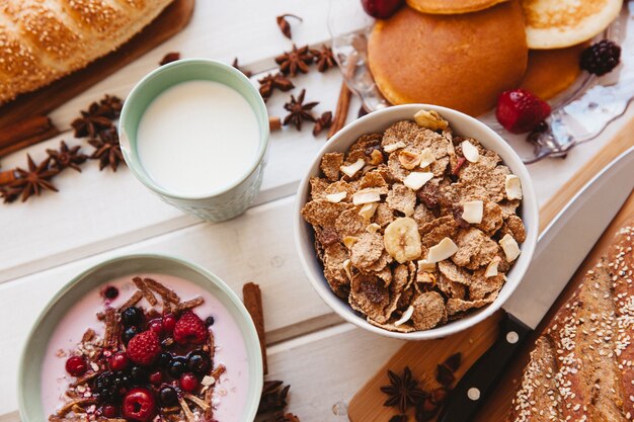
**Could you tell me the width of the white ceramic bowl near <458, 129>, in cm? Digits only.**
14.1

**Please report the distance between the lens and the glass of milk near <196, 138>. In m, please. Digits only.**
0.592

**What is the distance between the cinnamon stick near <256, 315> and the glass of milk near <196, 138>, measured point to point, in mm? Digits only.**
125

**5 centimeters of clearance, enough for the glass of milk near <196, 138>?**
no

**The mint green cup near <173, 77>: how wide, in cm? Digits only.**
9.0

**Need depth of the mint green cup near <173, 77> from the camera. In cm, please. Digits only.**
59.5

